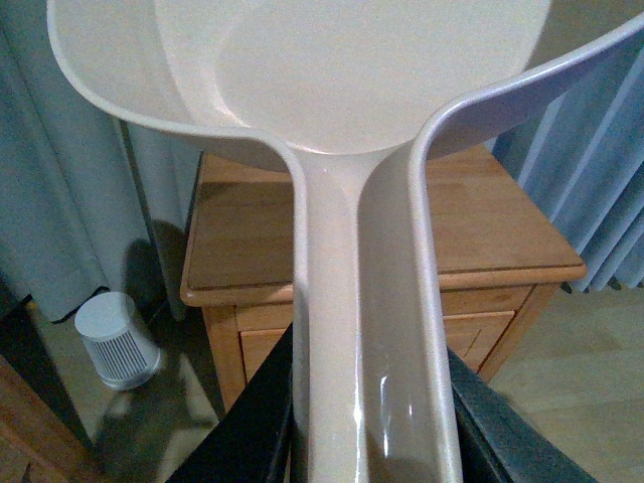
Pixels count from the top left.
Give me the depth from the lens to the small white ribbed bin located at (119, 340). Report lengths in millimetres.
Roughly 734 mm from the viewpoint.

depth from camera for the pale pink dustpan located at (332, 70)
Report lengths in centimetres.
The depth is 17.1 cm.

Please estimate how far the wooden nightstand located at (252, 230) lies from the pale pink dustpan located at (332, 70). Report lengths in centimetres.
The distance is about 34.5 cm.

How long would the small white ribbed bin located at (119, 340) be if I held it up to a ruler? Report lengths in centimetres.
I make the small white ribbed bin located at (119, 340) about 20.6 cm.

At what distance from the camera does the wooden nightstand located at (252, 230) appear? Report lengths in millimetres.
Somewhere near 500 mm.

